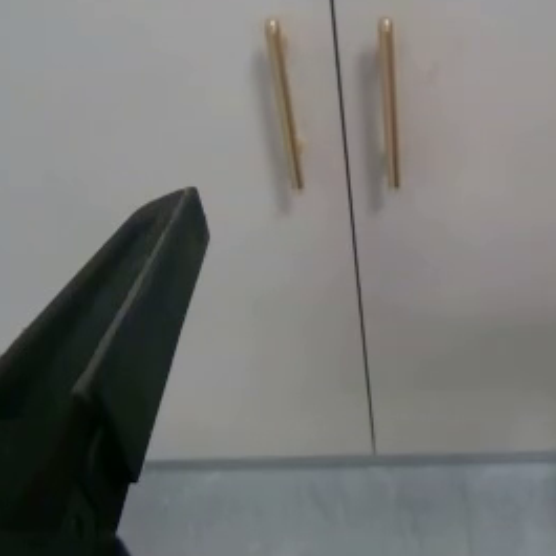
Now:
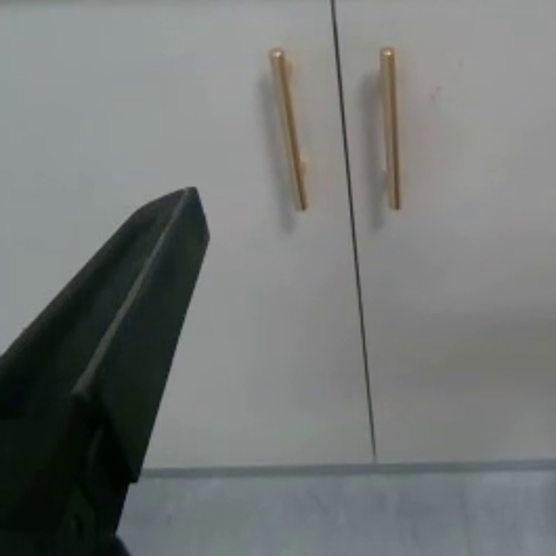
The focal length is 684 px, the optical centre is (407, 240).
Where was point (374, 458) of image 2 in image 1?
[374, 451]
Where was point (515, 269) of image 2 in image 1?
[517, 253]
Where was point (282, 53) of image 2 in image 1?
[277, 24]
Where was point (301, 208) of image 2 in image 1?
[298, 189]
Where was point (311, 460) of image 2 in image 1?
[310, 453]
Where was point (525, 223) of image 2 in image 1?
[527, 205]
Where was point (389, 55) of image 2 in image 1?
[387, 28]
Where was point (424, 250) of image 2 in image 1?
[424, 233]
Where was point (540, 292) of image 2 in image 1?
[542, 277]
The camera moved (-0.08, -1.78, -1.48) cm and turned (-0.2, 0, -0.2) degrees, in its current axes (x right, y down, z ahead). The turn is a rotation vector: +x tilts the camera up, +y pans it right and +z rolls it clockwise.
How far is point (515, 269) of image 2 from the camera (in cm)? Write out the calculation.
In image 1: (517, 253)
Lens distortion: small
With the camera's turn undone = (517, 253) rotated by (0.2, 0, 0.2) degrees = (517, 251)
Shift in y = 251 - 269 = -18 px
Pixels from centre = 251 - 240 = 11 px
Depth = (focal length * move down - pixels from centre * move ahead) / shift = (684 * (-1.78) - 11 * (-1.48)) / (-18) = (-1217.52 - (-16.28)) / (-18) = -1201.24 / (-18) = 66.7 cm
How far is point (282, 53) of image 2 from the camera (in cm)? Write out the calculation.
In image 1: (277, 24)
Lens distortion: small
With the camera's turn undone = (277, 24) rotated by (0.2, 0, 0.2) degrees = (278, 21)
Shift in y = 21 - 53 = -32 px
Pixels from centre = 21 - 240 = -219 px
Depth = (focal length * move down - pixels from centre * move ahead) / shift = (684 * (-1.78) - (-219) * (-1.48)) / (-32) = (-1217.52 - 324.12) / (-32) = -1541.64 / (-32) = 48.2 cm
